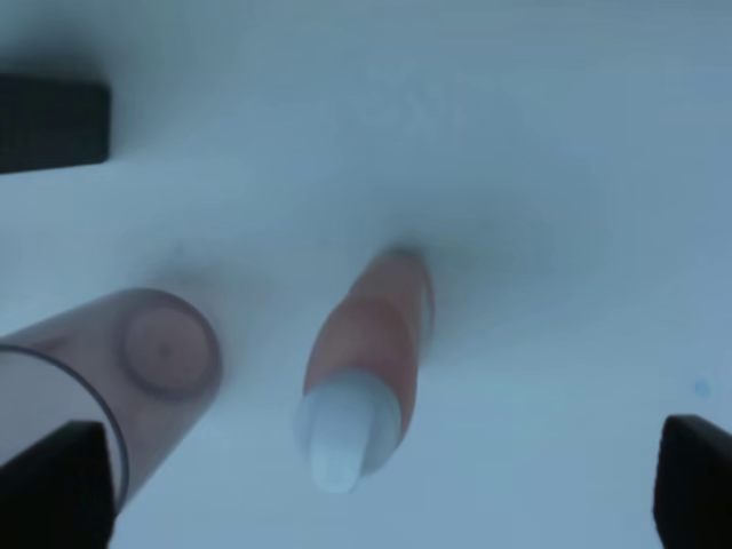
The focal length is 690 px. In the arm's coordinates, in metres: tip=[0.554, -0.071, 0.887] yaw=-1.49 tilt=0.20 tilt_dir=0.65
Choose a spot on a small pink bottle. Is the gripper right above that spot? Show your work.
Small pink bottle: pixel (357, 406)
Going straight down, the gripper lands at: (412, 319)
Error right in the image ~ -0.011 m
Error up in the image ~ -0.008 m
Image right, in the arm's axes = (cos(yaw), sin(yaw)) = (cos(-1.49), sin(-1.49)) = (0.081, -0.997)
Image up, in the arm's axes = (-sin(yaw), cos(yaw)) = (0.997, 0.081)
Move = error right * image right + error up * image up = -0.011 * (0.081, -0.997) + (-0.008) * (0.997, 0.081) = (-0.009, 0.010) m
Target = tip + move = (0.554, -0.071) + (-0.009, 0.010) = (0.545, -0.061) m
Distance to move = sqrt((-0.009)**2 + 0.010**2) = 0.013 m
Lined up (within 0.02 m)? 0.013 < 0.02, so yes
